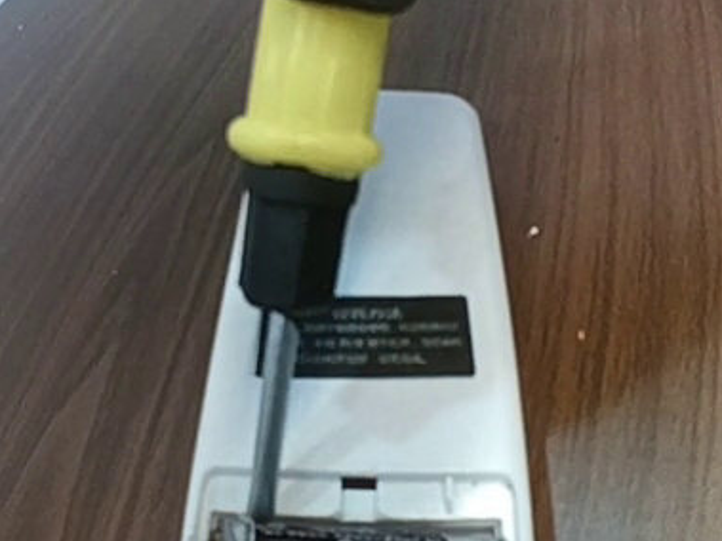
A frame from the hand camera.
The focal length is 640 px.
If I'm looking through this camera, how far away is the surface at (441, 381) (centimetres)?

10.4 centimetres

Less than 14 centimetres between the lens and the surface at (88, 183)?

No

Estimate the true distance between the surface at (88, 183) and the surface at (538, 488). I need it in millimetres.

206 millimetres

